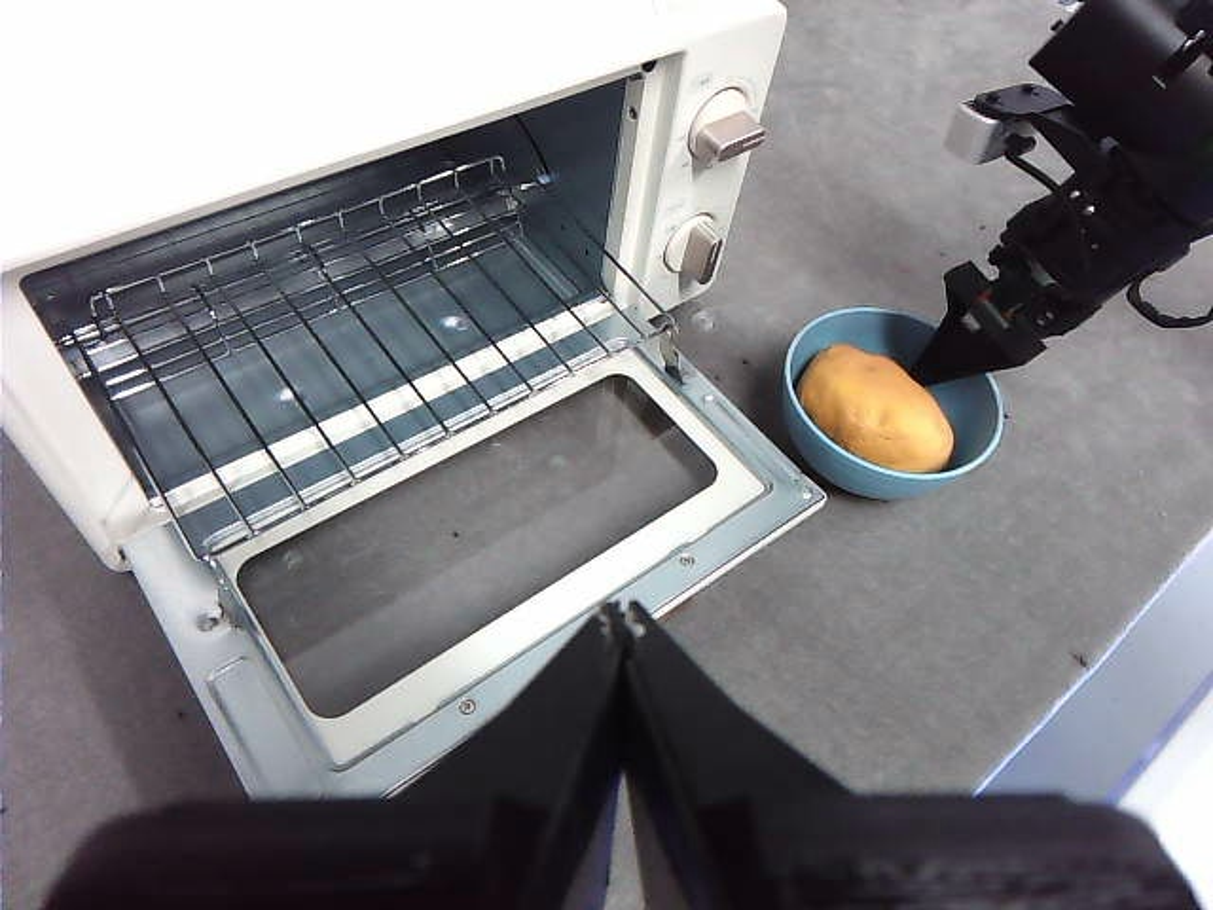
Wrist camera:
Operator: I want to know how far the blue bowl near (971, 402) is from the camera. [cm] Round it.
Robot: 49 cm
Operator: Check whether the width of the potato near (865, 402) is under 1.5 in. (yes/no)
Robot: no
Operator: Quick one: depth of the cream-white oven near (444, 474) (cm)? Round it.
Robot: 48 cm
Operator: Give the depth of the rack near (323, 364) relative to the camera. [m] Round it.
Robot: 0.48 m
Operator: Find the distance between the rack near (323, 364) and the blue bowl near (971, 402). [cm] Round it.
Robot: 36 cm
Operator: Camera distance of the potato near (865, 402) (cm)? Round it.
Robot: 46 cm
